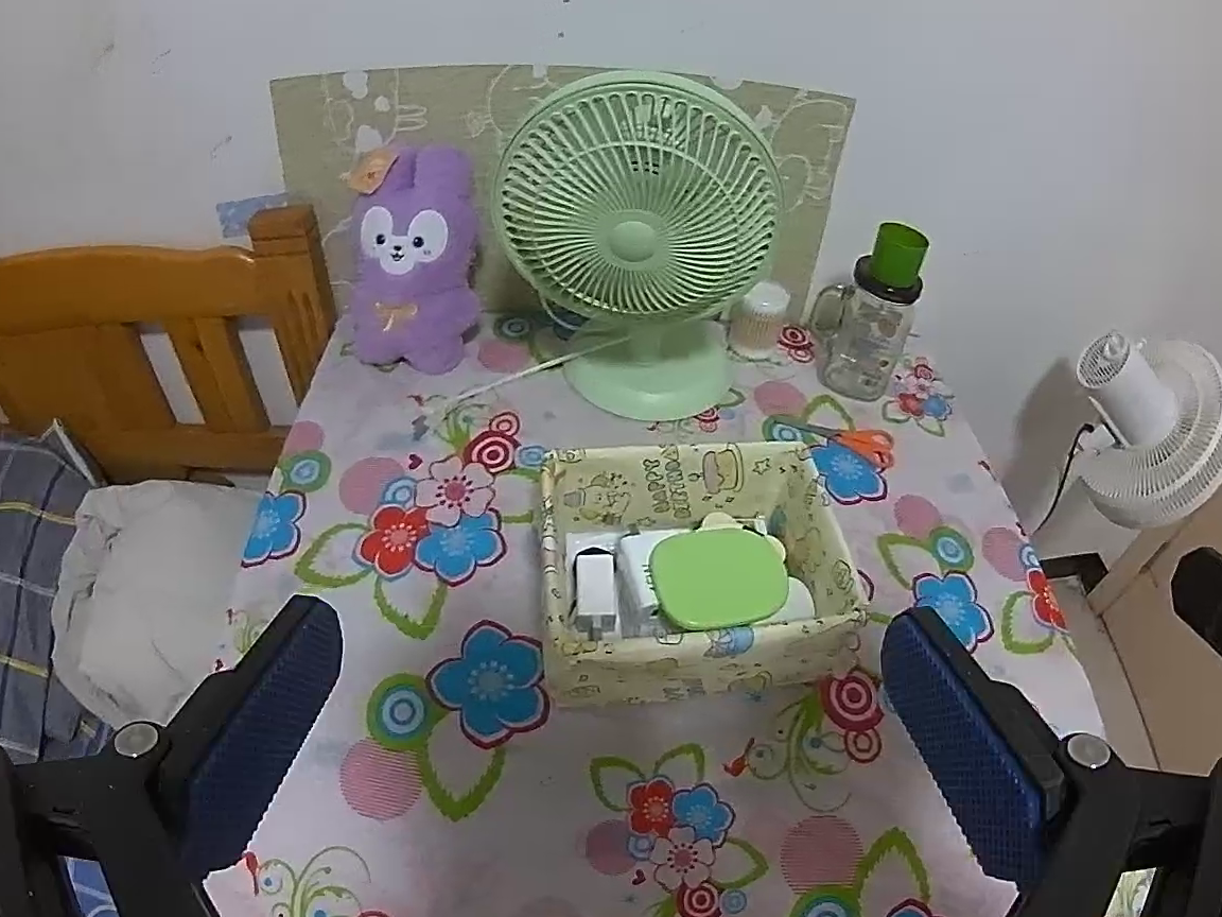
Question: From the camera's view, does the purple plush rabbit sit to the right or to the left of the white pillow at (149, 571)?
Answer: right

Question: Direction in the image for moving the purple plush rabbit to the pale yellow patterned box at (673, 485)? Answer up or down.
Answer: down

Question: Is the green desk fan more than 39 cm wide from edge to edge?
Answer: nope

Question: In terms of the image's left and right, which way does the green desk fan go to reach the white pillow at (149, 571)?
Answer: left

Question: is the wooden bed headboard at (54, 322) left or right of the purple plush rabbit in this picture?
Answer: left

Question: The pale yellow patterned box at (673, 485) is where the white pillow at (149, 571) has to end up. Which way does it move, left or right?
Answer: right

